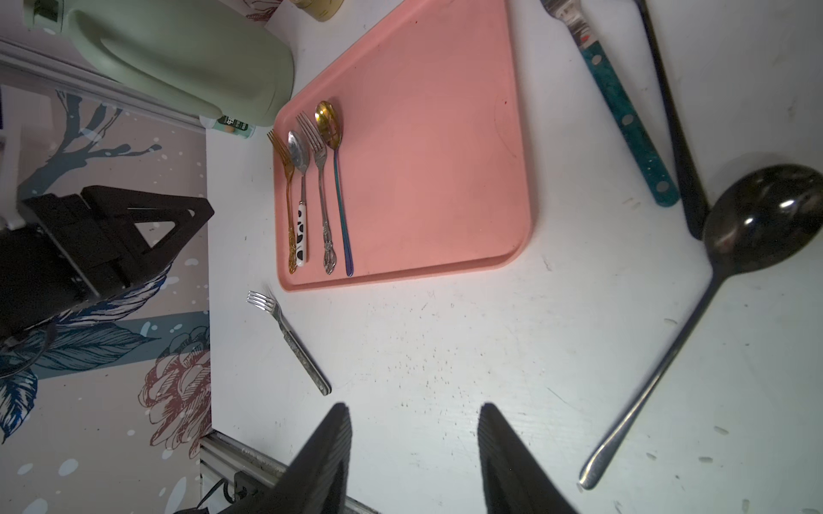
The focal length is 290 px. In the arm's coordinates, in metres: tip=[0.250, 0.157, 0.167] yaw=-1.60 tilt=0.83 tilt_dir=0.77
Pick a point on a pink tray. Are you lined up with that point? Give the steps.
Pink tray: at (421, 88)
Where the gripper would land if lowered straight down: (543, 339)
Offset right in the image: about -0.110 m
Offset up in the image: about 0.226 m
Image right, in the arm's axes = (cos(yaw), sin(yaw)) = (cos(-1.60), sin(-1.60)) = (-0.029, -1.000)
Image up, in the arm's axes = (-sin(yaw), cos(yaw)) = (1.000, -0.029)
Move = offset right * image right + offset up * image up = -0.110 * (-0.029, -1.000) + 0.226 * (1.000, -0.029) = (0.229, 0.103) m
Target = tip + move = (0.250, 0.157) + (0.229, 0.103) = (0.479, 0.260) m
Distance to move = sqrt(0.229^2 + 0.103^2) = 0.251 m
Lined up (within 0.02 m)? 0.251 >= 0.02, so no
